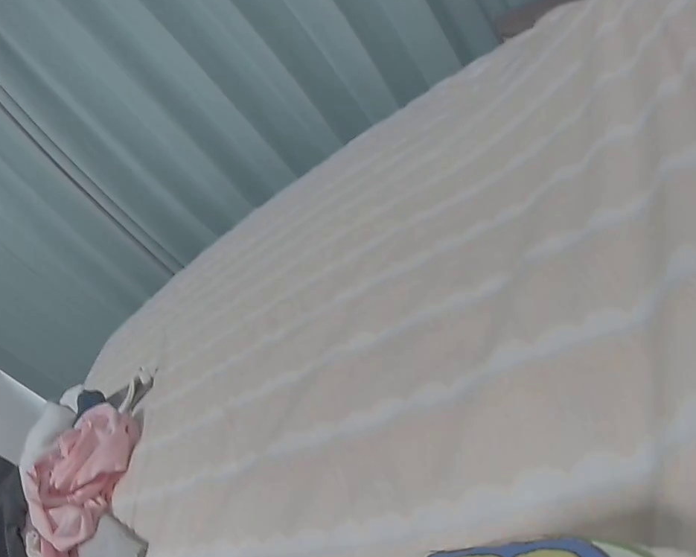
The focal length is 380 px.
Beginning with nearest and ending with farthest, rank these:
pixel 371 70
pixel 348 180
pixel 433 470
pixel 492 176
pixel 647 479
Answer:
pixel 647 479 → pixel 433 470 → pixel 492 176 → pixel 348 180 → pixel 371 70

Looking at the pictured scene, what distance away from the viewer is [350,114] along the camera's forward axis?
1.185 meters

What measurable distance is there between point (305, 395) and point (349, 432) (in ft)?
0.237

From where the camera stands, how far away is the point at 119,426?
0.492 meters

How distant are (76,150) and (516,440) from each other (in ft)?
5.279

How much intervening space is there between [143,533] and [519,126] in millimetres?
585

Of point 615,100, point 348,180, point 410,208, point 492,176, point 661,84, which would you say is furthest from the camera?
point 348,180

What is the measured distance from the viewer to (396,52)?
1.077 meters

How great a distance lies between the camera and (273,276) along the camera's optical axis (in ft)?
1.851

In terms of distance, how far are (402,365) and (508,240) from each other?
0.406 feet

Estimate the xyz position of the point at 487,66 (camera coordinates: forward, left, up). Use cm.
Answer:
(66.8, -24.4, 40.6)

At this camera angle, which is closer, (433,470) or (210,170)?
(433,470)

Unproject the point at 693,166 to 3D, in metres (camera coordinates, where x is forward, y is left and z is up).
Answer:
(0.181, -0.204, 0.082)

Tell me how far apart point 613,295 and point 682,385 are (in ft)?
0.224

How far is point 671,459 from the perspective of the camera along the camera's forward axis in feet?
0.350

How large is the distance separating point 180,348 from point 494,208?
1.787 ft

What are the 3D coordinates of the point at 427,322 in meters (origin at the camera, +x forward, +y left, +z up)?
(0.271, -0.057, -0.031)

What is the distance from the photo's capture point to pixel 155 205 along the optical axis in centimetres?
137.2

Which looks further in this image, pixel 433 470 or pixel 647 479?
pixel 433 470

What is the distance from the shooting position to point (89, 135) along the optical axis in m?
1.223

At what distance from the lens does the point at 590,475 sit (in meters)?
0.126

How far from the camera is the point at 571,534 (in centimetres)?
11.4
